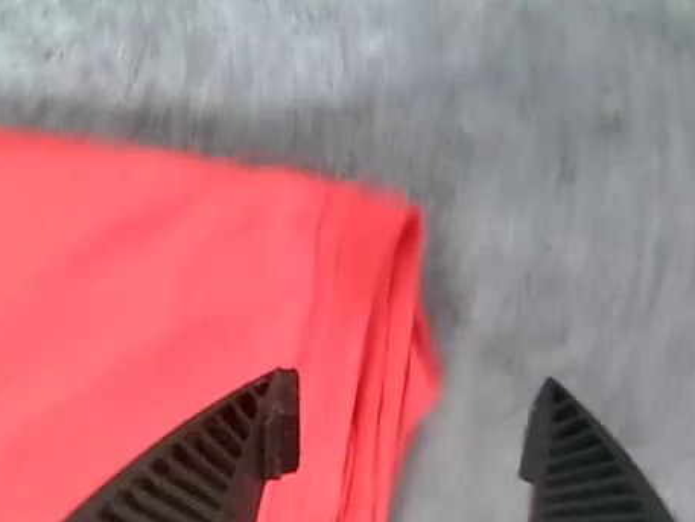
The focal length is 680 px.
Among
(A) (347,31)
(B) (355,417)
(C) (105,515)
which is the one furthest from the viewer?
(B) (355,417)

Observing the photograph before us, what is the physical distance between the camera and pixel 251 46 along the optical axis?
17.6 centimetres

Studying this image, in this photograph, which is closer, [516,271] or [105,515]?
[105,515]

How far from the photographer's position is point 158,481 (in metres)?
0.096

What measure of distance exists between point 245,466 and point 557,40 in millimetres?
132

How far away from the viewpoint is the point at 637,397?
0.645 ft

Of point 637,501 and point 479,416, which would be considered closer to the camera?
point 637,501

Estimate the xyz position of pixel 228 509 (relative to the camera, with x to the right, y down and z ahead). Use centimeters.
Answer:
(-1.7, 3.5, 9.5)

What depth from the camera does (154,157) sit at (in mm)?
178

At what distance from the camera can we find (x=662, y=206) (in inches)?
7.28

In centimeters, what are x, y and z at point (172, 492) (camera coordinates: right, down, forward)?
(-2.4, 3.2, 9.4)

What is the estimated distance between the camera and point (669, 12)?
6.89 inches

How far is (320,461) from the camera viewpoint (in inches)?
7.80

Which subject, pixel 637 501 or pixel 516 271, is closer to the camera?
pixel 637 501

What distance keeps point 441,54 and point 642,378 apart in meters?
0.107

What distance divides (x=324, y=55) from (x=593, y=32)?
6.8 centimetres

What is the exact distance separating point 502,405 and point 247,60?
0.388 ft

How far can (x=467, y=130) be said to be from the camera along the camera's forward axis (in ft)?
0.592

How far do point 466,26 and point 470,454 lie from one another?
0.390 ft

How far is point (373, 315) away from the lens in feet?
0.604

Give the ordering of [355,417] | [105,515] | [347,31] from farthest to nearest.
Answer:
[355,417]
[347,31]
[105,515]

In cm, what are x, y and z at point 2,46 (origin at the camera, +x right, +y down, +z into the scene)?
(-8.7, -5.4, 17.6)

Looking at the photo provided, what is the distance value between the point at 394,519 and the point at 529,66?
0.135 m
